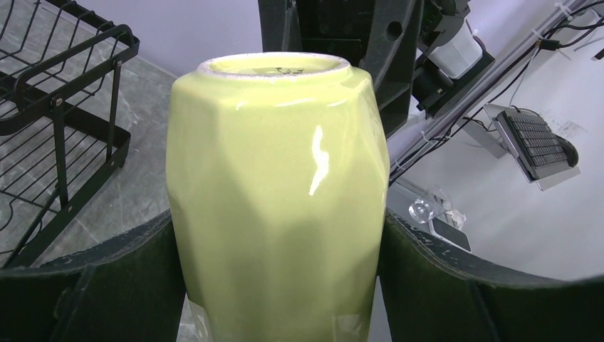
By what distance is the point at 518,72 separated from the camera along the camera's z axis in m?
0.679

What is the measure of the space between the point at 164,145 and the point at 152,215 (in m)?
0.166

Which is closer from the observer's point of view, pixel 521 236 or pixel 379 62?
pixel 379 62

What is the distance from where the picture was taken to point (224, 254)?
8.7cm

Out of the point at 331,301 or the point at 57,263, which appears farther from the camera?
the point at 331,301

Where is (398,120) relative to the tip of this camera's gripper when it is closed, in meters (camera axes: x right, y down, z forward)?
(0.068, -0.051, 0.046)

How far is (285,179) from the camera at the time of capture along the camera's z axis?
0.078 meters

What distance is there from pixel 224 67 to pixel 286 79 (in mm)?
33

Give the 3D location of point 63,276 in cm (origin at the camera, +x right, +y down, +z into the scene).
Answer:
(-4.8, 2.1, 6.1)

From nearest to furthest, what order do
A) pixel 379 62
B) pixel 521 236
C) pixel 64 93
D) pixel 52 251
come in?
1. pixel 379 62
2. pixel 64 93
3. pixel 52 251
4. pixel 521 236

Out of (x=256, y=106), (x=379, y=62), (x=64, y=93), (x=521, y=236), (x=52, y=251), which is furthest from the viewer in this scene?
(x=521, y=236)

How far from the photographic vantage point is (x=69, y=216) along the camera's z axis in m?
0.419

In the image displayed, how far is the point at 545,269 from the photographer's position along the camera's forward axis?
135.0 centimetres

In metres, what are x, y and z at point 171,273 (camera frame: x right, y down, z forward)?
(-0.046, 0.036, 0.109)

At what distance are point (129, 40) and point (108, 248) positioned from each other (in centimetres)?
37.6

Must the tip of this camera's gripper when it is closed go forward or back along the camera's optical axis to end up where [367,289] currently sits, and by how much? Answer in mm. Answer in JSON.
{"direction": "back", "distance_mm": 42}

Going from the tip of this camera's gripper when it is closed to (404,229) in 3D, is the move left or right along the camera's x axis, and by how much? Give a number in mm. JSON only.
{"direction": "right", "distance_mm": 42}

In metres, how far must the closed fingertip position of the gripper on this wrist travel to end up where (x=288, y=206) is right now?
0.070

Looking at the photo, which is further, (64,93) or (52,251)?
(52,251)

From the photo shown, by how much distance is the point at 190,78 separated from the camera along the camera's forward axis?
86 millimetres

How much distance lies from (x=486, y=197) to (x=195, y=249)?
1221 mm

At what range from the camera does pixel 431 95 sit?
1.535 feet

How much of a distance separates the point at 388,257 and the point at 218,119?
8.4 centimetres

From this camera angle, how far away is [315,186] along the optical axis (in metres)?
0.080

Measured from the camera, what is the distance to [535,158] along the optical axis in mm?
589

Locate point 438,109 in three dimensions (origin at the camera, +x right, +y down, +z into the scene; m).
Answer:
(0.226, -0.105, 0.504)

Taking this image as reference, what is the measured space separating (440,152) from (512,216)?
1.530 feet
